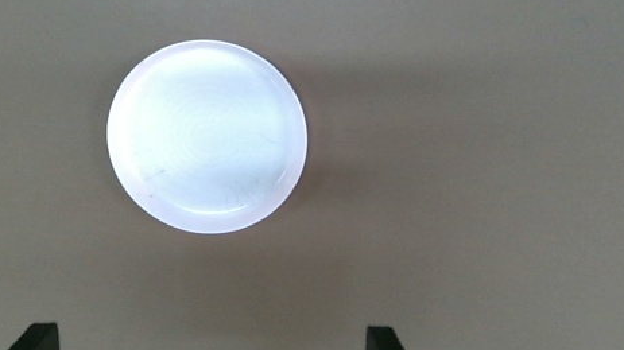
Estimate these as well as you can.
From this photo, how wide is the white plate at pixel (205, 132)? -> 186 mm
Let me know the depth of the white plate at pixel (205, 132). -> 495 mm
